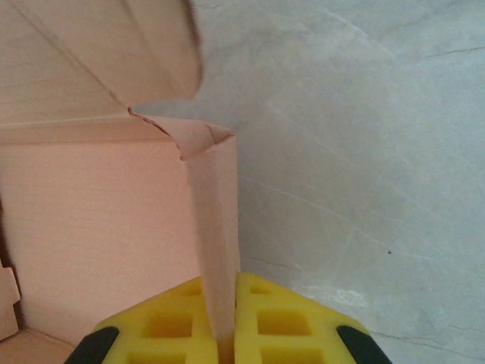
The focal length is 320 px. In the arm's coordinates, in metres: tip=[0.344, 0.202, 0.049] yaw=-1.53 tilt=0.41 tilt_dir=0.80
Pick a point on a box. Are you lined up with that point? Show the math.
Box: pixel (114, 197)
Going straight down, the gripper lands at: (250, 246)
Gap right in the picture ≈ -0.048 m
Gap up in the picture ≈ 0.021 m
Picture right, in the arm's axes = (cos(yaw), sin(yaw)) = (cos(-1.53), sin(-1.53)) = (0.041, -0.999)
Picture up, in the arm's axes = (-sin(yaw), cos(yaw)) = (0.999, 0.041)
Move = gap right * picture right + gap up * picture up = -0.048 * (0.041, -0.999) + 0.021 * (0.999, 0.041) = (0.019, 0.049) m
Goal = tip + move = (0.344, 0.202) + (0.019, 0.049) = (0.363, 0.251) m
Distance to move = sqrt(0.019^2 + 0.049^2) = 0.053 m
Lined up (within 0.02 m)? 0.053 >= 0.02, so no
